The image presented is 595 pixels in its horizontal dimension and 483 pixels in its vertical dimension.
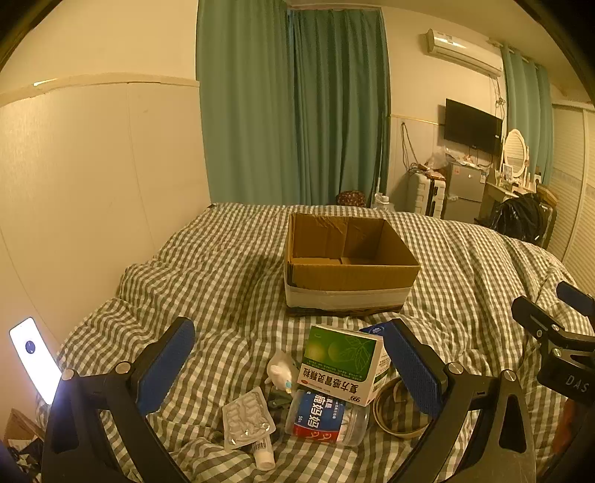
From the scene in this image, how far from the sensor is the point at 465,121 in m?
1.449

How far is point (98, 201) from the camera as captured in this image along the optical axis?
36.0 cm

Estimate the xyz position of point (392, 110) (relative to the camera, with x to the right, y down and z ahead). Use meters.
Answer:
(1.012, -1.401, 1.753)

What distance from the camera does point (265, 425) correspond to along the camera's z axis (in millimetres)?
206

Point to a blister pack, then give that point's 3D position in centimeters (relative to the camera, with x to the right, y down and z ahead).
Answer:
[247, 418], at (-5.0, 20.3, 22.5)

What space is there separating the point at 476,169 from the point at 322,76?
67.38 inches

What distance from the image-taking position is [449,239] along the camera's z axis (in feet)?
1.836

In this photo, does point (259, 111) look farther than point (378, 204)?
No

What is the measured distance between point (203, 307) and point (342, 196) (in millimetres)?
2079

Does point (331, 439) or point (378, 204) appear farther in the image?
point (378, 204)

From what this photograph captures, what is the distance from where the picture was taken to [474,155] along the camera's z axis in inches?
63.01

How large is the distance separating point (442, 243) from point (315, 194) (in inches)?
78.62

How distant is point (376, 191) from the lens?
219.0cm

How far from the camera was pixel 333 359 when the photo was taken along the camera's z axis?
229 millimetres

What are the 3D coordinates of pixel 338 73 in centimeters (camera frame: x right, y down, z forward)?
(50.3, -180.9, 172.3)

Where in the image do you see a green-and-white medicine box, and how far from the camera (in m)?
[342,362], 0.221 m

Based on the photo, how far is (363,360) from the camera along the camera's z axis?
0.685ft

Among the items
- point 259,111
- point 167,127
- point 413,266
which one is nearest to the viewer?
point 413,266

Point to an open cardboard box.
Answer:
(350, 260)

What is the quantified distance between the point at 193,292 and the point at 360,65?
2.505 m
